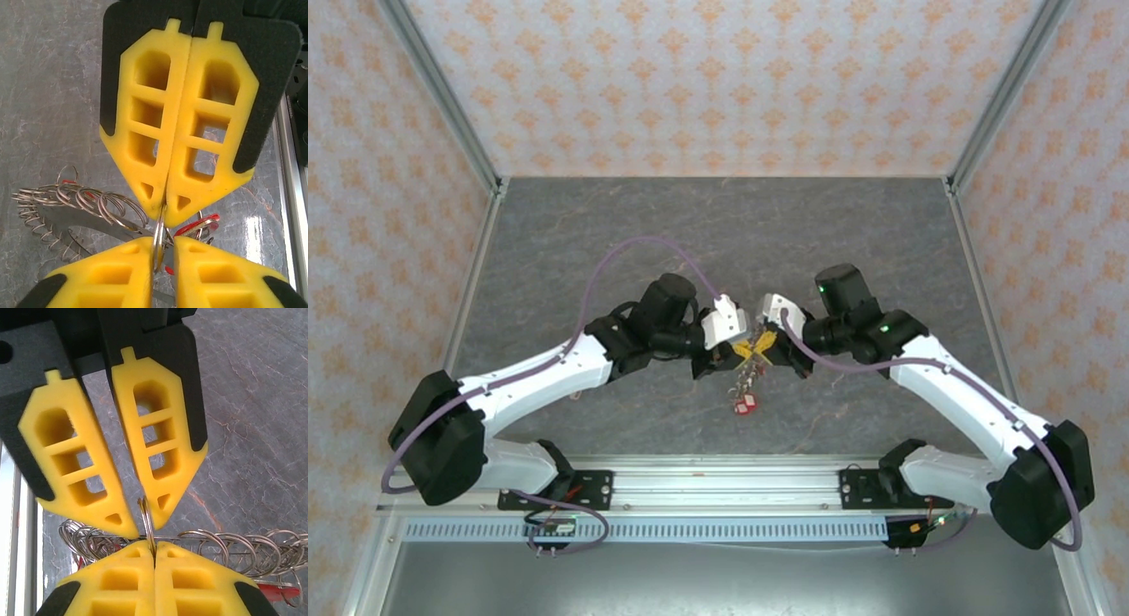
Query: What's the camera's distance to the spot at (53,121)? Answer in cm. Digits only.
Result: 33.8
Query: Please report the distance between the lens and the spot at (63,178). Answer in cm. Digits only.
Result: 29.3
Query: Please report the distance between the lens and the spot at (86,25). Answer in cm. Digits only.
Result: 46.0
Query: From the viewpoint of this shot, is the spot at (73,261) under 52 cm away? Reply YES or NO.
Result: YES
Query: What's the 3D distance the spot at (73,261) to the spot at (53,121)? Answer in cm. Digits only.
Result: 18.2
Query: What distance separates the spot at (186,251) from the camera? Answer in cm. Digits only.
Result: 7.7
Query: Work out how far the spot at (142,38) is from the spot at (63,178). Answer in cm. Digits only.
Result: 25.3
